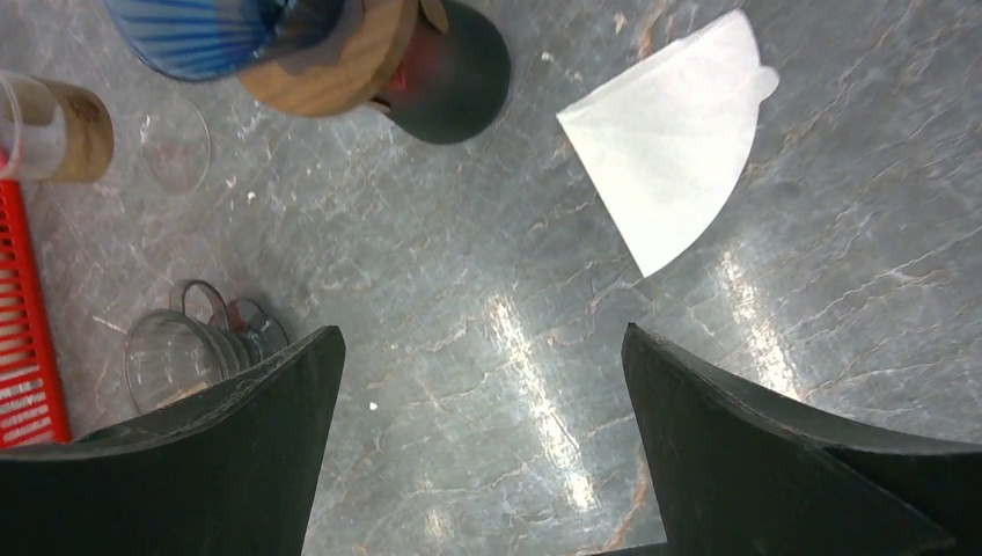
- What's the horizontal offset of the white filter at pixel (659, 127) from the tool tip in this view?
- 10.4 cm to the right, roughly.
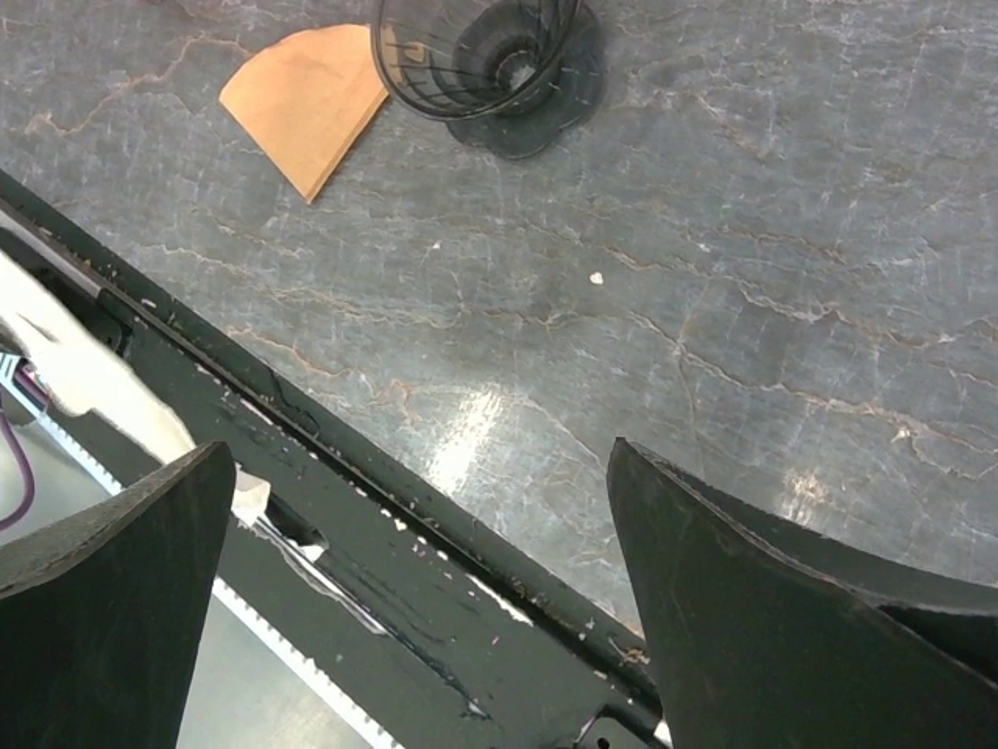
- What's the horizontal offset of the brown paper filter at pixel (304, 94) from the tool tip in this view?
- 7.6 cm to the left, roughly.
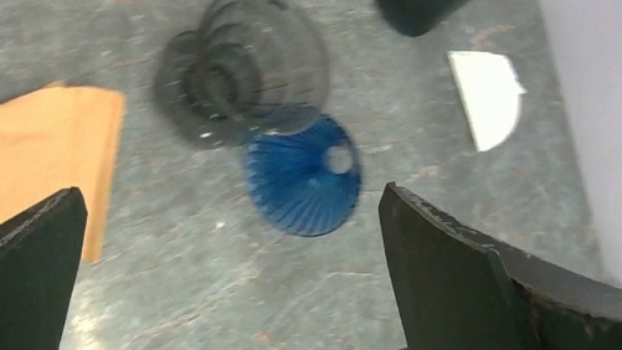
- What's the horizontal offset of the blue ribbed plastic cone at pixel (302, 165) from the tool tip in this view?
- 5.5 cm to the right, roughly.
